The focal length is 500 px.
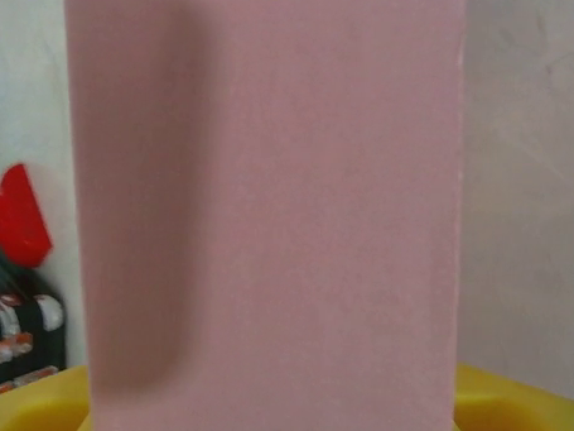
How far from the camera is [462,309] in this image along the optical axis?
0.133 m

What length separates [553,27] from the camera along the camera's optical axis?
0.351 ft

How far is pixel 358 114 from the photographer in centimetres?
5.0

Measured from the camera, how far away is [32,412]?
66 millimetres

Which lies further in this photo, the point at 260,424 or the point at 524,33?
the point at 524,33

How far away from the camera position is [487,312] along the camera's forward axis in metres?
0.128

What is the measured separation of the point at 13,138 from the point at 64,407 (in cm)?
31.0

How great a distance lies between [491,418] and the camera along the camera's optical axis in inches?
2.73

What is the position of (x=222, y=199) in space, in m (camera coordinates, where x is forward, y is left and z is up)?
(0.052, 0.007, 0.002)

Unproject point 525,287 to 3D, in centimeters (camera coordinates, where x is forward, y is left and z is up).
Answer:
(12.1, -5.6, -1.7)

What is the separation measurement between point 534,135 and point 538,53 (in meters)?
0.018

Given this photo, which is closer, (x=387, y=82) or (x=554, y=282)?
(x=387, y=82)

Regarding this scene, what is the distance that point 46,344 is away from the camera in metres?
0.293

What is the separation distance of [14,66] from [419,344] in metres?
0.333

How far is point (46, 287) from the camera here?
1.015ft

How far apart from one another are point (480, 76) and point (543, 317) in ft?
0.193

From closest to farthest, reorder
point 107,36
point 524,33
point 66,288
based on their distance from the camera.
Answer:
point 107,36 → point 524,33 → point 66,288

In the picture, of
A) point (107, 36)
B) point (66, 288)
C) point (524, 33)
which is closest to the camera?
point (107, 36)

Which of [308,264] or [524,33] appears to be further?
[524,33]

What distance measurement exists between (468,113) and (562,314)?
51 mm

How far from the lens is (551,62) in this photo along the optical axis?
0.108 m

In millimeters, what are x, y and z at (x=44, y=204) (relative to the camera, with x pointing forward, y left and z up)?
(304, 153, 7)
